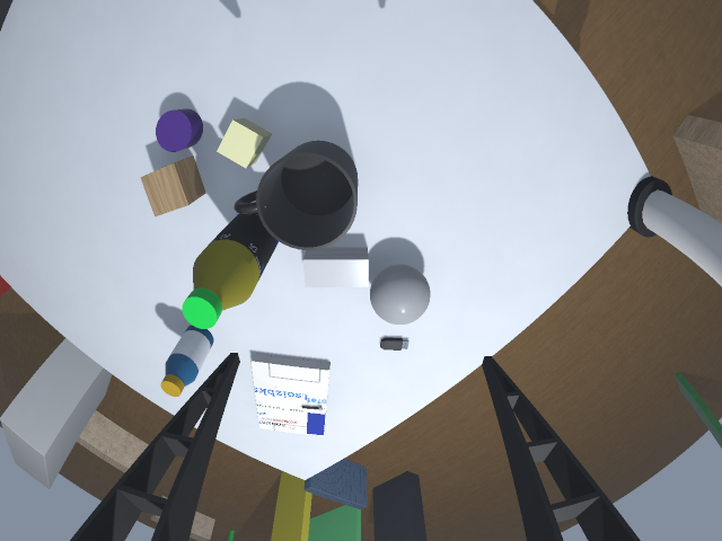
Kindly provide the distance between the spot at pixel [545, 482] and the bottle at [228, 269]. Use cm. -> About 281.3 centimeters.
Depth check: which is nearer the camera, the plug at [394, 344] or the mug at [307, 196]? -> The mug is nearer.
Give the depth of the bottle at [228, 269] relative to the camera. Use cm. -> The camera is 26.9 centimeters from the bottle at [228, 269].
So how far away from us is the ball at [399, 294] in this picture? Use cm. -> Depth: 37.0 centimeters.
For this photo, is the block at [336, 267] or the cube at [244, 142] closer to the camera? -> That's the cube.
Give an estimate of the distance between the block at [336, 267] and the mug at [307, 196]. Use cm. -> Estimated: 8.8 centimeters.
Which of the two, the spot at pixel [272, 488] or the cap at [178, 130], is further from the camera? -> I think the spot at pixel [272, 488].
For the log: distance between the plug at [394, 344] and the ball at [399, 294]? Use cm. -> approx 13.2 centimeters
